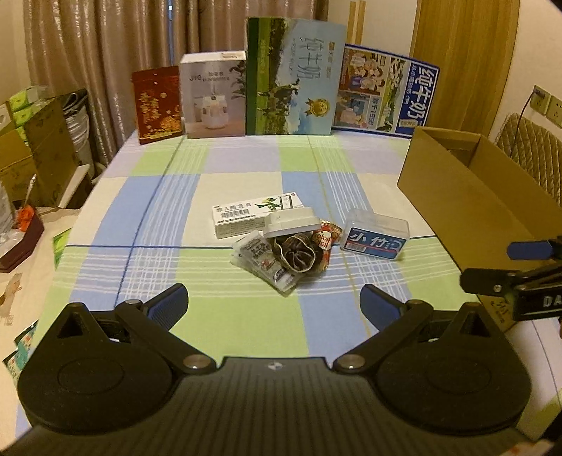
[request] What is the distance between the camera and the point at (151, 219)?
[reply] approx. 364 mm
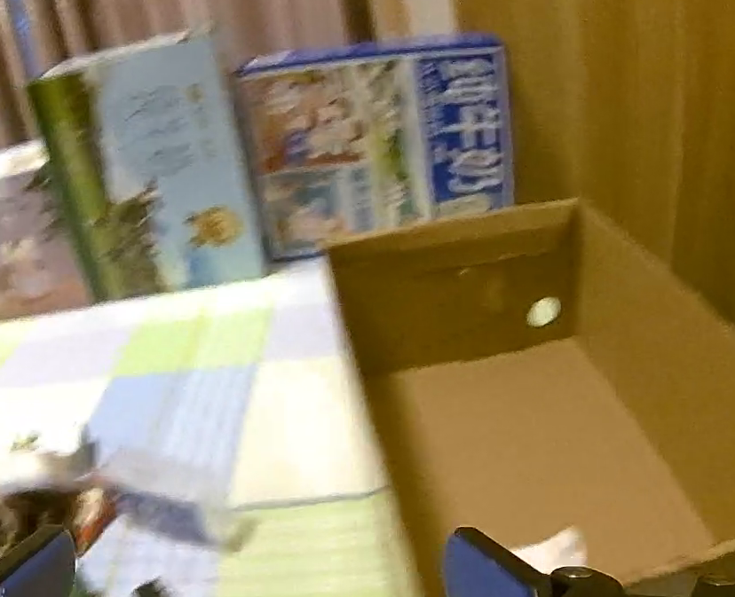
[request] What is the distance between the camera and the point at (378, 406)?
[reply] approx. 515 mm
